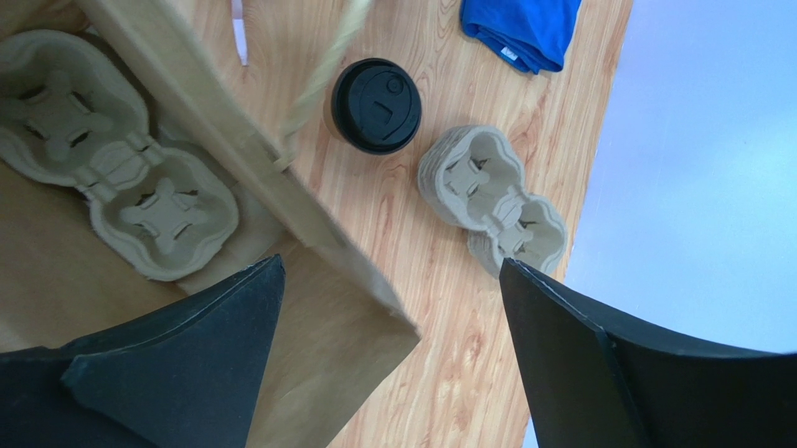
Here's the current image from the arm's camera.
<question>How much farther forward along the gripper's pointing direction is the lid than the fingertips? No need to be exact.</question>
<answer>~238 mm.</answer>
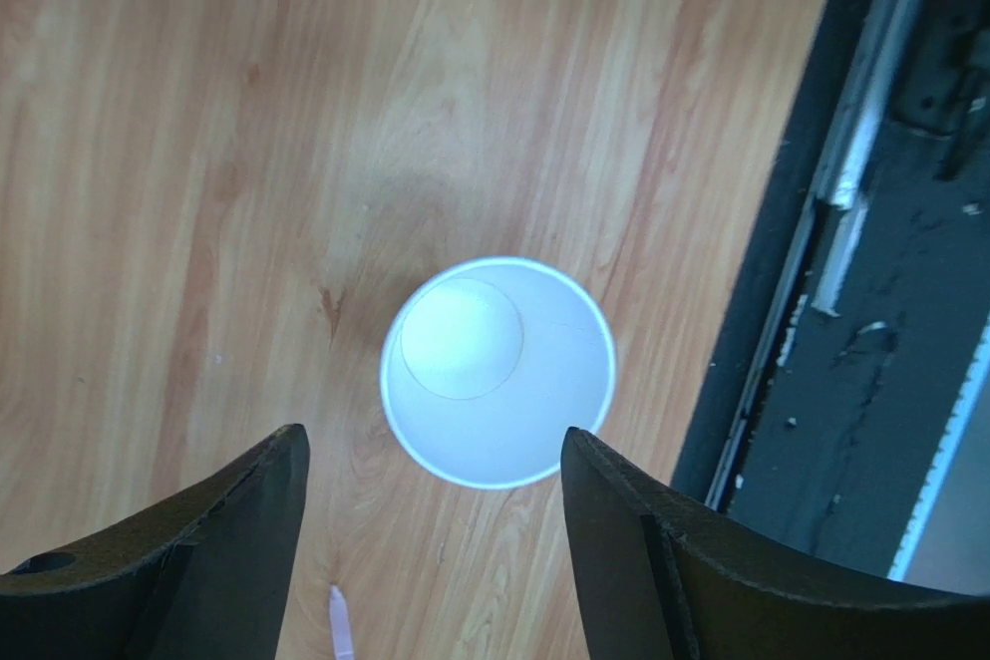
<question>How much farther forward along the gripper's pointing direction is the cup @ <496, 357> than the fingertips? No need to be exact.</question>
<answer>~134 mm.</answer>
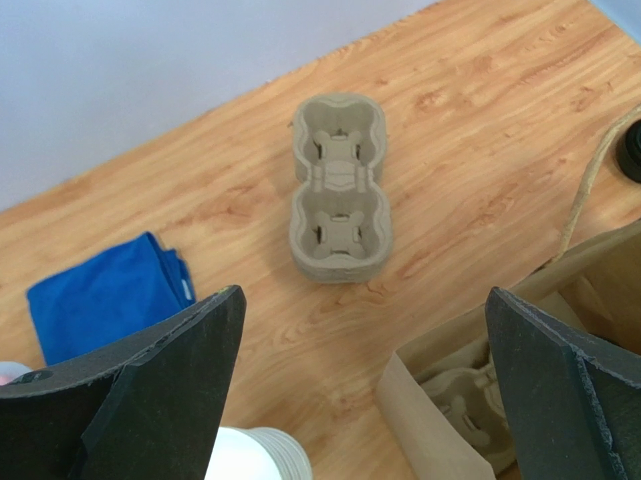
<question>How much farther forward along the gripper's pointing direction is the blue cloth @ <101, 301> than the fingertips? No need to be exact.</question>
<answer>~170 mm.</answer>
